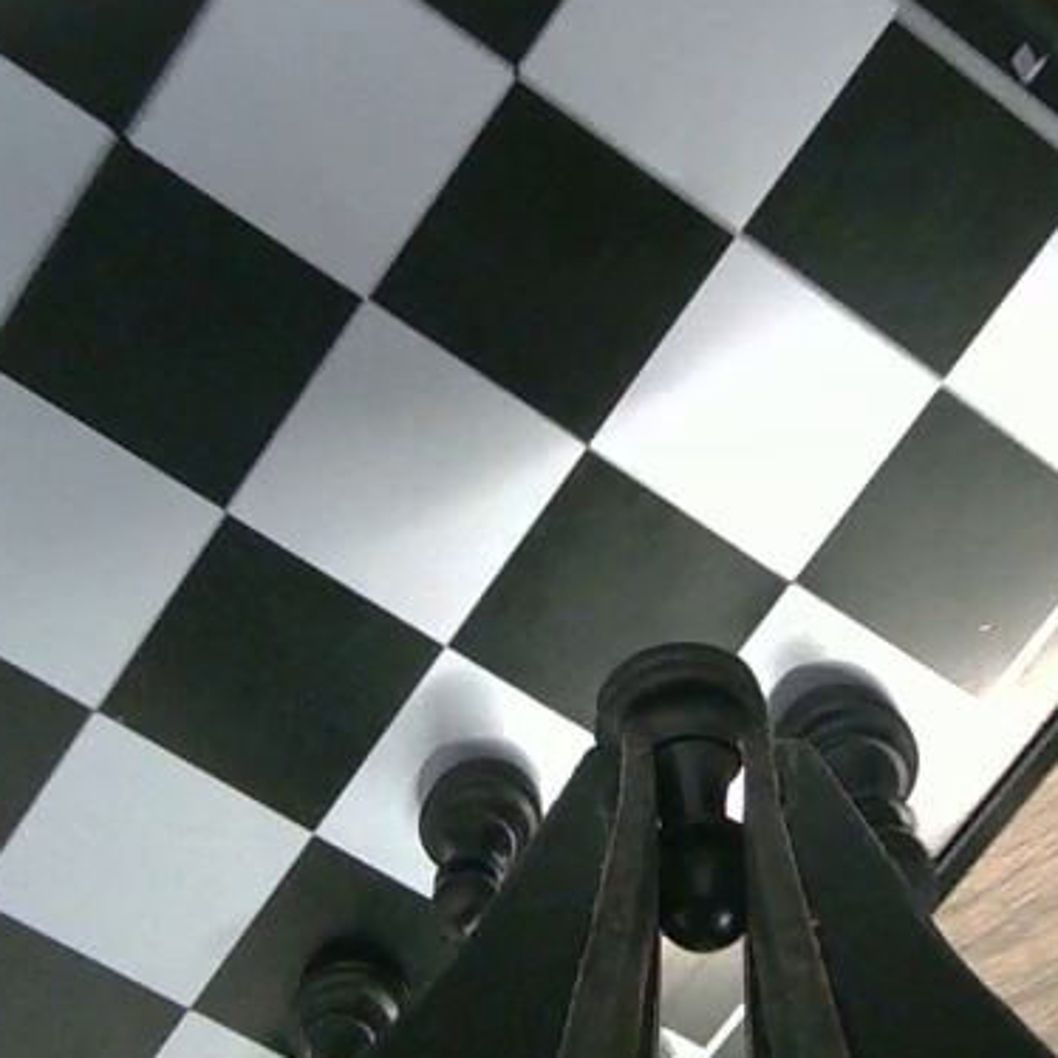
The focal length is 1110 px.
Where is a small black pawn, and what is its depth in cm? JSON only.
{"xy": [479, 810], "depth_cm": 13.7}
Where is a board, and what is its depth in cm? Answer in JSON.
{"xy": [442, 216], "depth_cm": 12.9}
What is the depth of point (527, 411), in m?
0.135
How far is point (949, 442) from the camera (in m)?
0.140
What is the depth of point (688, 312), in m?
0.134
